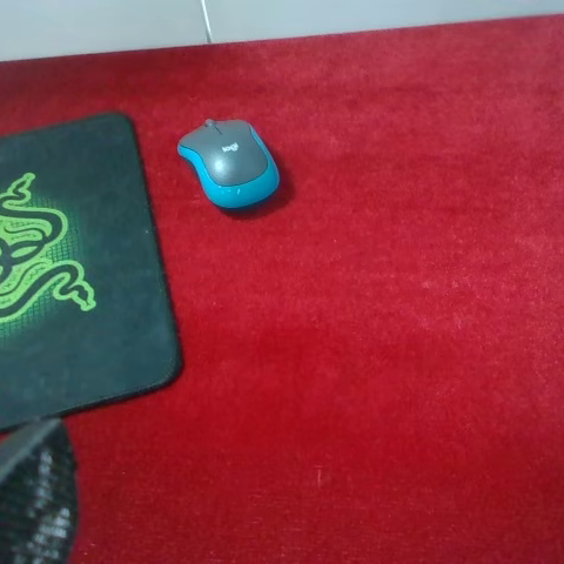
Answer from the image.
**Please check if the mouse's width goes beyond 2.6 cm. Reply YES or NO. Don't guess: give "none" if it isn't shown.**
YES

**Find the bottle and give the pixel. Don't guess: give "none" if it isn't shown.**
none

